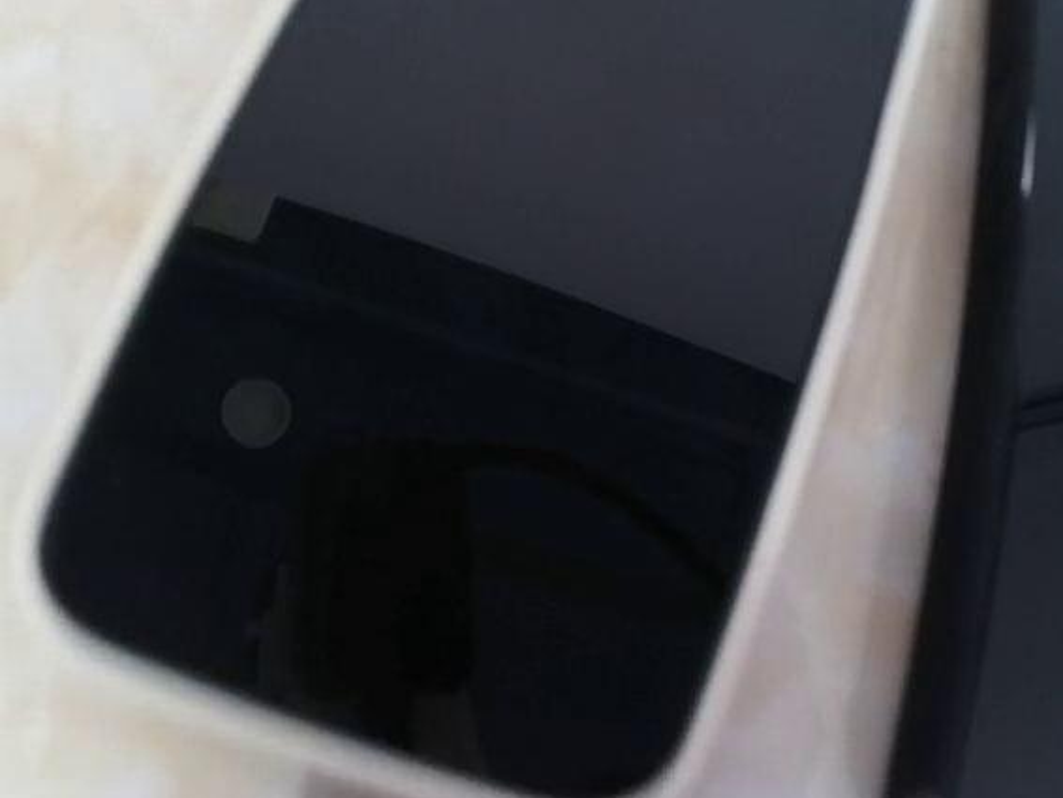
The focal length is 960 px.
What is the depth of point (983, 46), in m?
0.136
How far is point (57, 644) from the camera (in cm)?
9.3
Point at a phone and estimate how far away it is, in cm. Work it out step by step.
Location: (419, 472)
Endpoints: (199, 184), (797, 402)
Size in the image = sqrt((797 - 199)**2 + (402 - 184)**2) = 636 px
Real size ~ 6.9 cm
Depth = focal length * real size / size in the image = 960 * 6.9 / 636 = 10.4 cm
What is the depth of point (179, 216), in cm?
9.6
